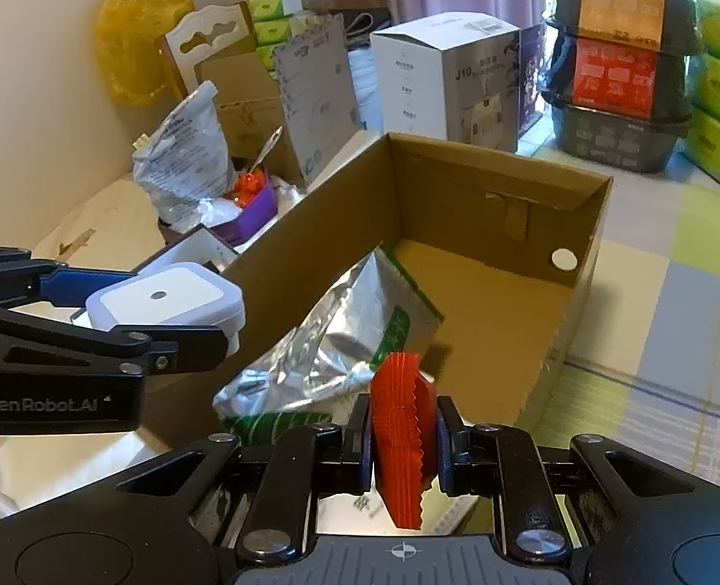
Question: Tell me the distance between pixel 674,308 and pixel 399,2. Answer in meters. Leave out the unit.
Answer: 1.44

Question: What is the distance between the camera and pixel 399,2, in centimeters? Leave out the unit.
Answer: 138

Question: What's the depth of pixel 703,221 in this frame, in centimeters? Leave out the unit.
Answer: 44

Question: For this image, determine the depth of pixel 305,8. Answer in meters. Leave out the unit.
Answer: 1.23

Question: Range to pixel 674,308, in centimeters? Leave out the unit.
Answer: 37

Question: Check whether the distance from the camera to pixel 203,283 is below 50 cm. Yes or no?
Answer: Yes

